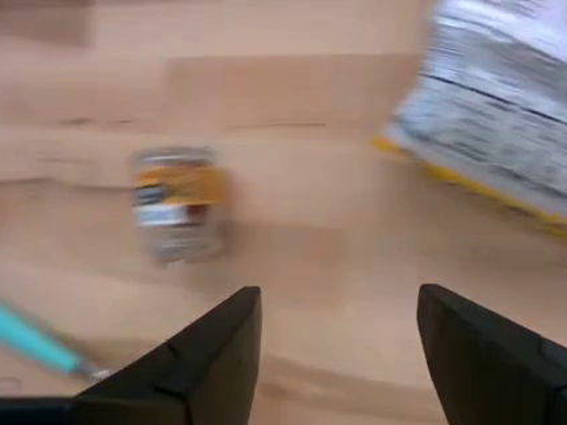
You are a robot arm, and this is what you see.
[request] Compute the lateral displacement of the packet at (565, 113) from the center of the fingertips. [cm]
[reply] The sideways correction needed to align the end effector with the packet at (565, 113) is 8.0 cm right.
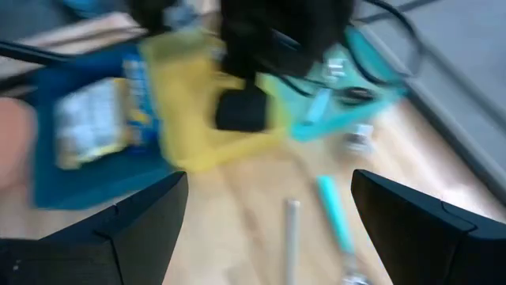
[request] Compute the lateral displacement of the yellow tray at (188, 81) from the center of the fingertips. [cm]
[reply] The sideways correction needed to align the end effector with the yellow tray at (188, 81) is 13.4 cm left.
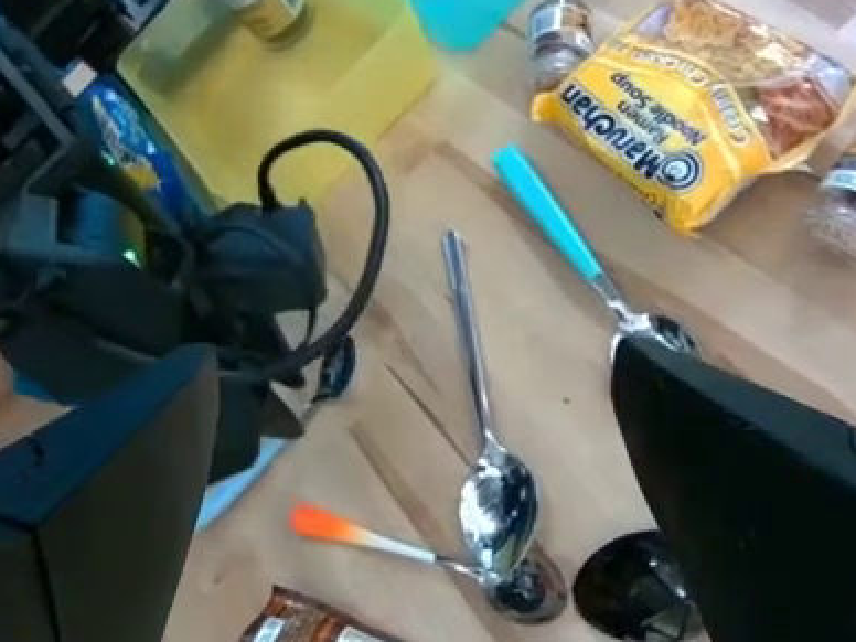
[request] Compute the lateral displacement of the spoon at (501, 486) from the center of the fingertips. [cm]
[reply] The sideways correction needed to align the end effector with the spoon at (501, 486) is 5.8 cm right.
